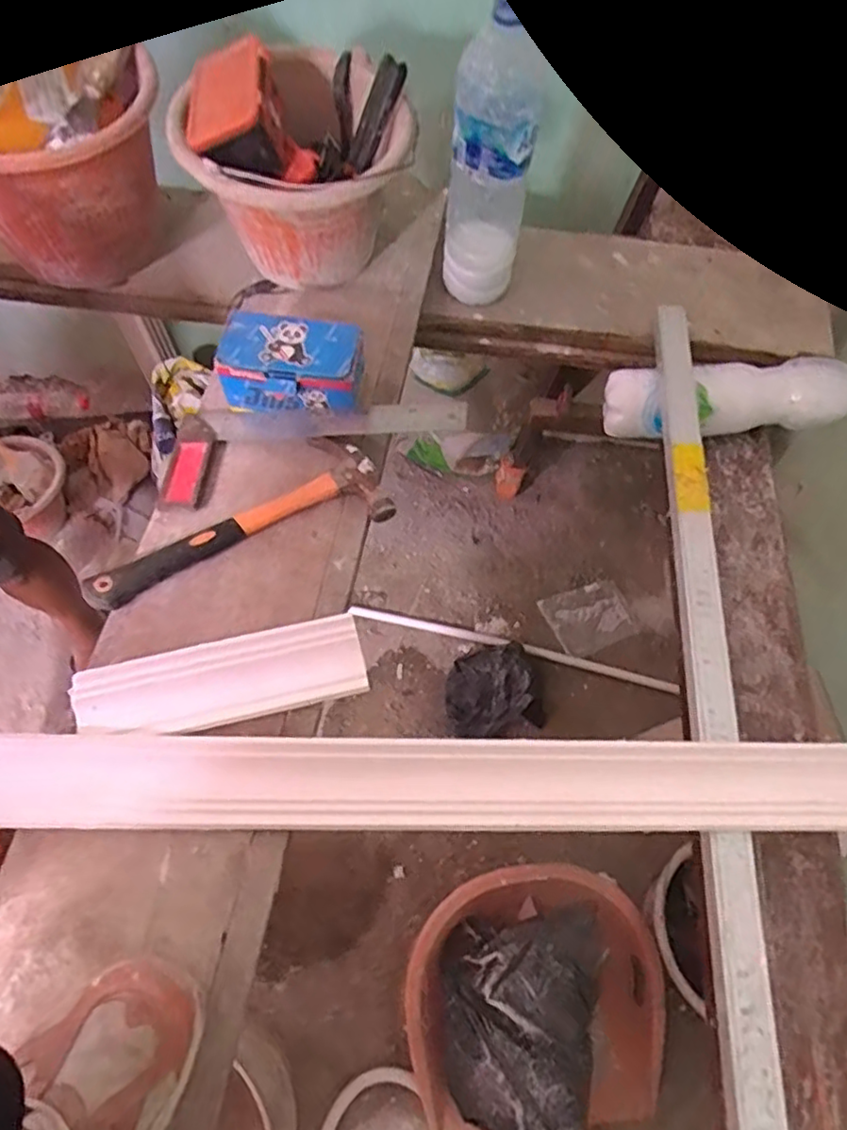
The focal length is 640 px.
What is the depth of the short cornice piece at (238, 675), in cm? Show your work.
Edge pixels: (73, 715), (363, 651)
Actual size: about 25.3 cm
Apparent size = sqrt((363 - 73)^2 + (715 - 651)^2) = 297 px
Distance from the camera = focal length * actual size / apparent size = 640 * 25.3 / 297 = 54.5 cm
